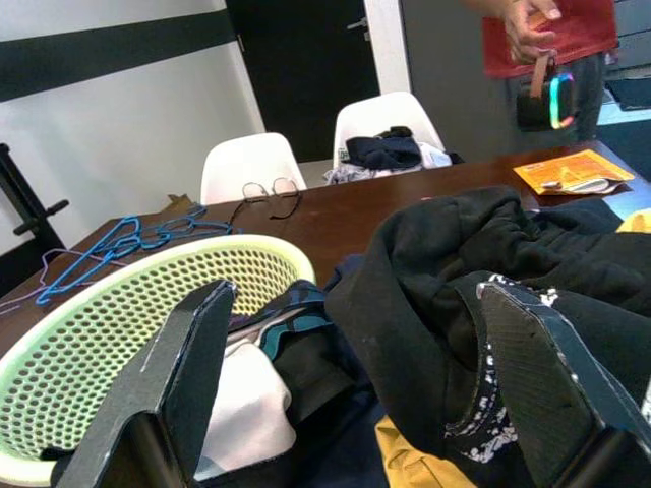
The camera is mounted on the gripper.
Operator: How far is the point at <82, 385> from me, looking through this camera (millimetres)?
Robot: Around 430mm.
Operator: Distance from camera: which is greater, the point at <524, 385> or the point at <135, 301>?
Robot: The point at <135, 301>.
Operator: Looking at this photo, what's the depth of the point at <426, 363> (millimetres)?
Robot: Around 193mm.
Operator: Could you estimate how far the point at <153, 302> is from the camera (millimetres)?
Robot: Around 504mm.
